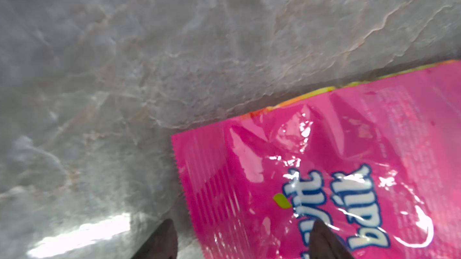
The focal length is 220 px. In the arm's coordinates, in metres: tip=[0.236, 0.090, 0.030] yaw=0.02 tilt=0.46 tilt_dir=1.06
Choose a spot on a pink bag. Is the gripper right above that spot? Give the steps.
Pink bag: at (412, 157)
Spot straight below the gripper: (239, 230)
Gap right in the image ≈ 0.079 m
Gap up in the image ≈ 0.030 m
Image right, in the arm's axes = (cos(yaw), sin(yaw)) = (cos(0.02), sin(0.02)) = (1.000, 0.020)
Image up, in the arm's axes = (-sin(yaw), cos(yaw)) = (-0.020, 1.000)
Move = gap right * image right + gap up * image up = 0.079 * (1.000, 0.020) + 0.030 * (-0.020, 1.000) = (0.078, 0.032) m
Goal = tip + move = (0.236, 0.090) + (0.078, 0.032) = (0.314, 0.122) m
Distance to move = sqrt(0.078^2 + 0.032^2) = 0.084 m
Lined up (within 0.02 m)? 0.084 >= 0.02, so no
